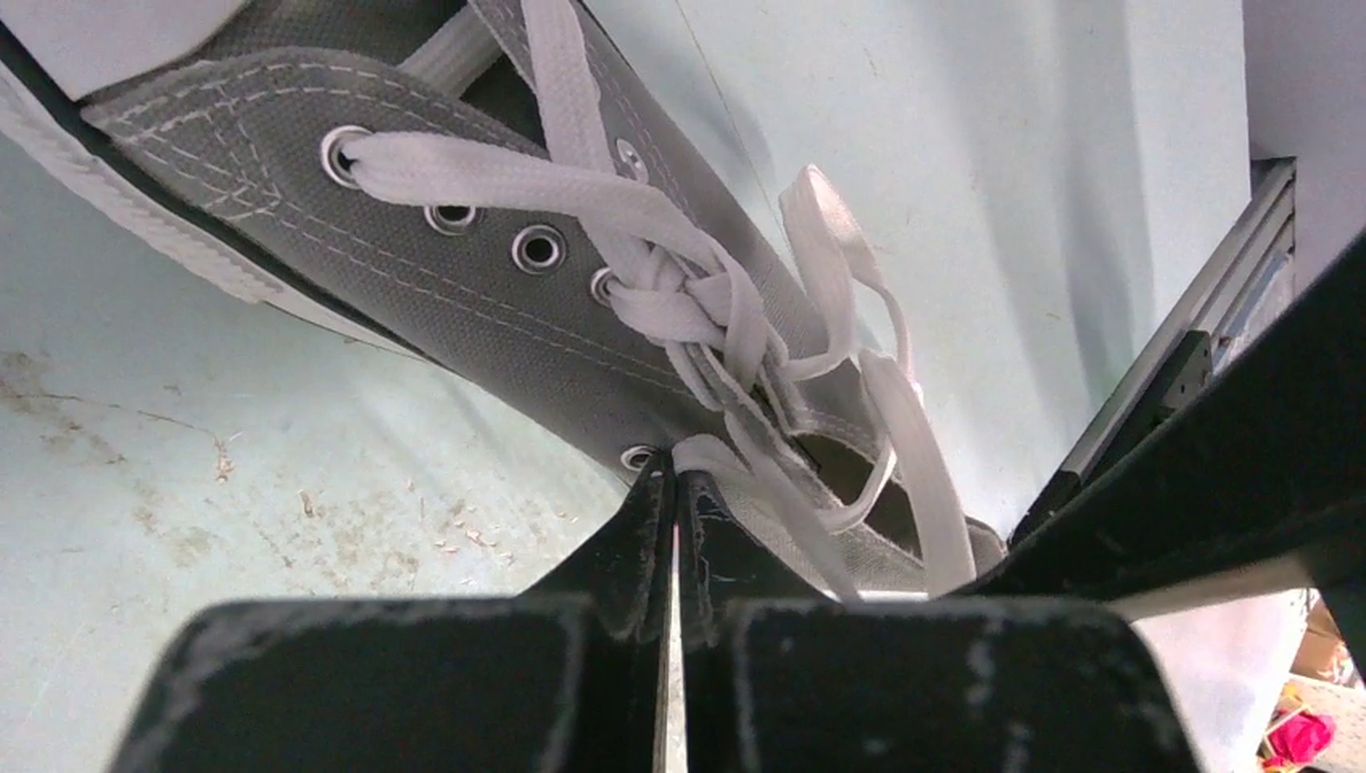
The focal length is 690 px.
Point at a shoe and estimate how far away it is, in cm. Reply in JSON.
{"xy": [409, 165], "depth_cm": 10.2}
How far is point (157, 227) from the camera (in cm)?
10.9
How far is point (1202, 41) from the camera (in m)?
0.410
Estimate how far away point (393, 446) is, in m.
0.156
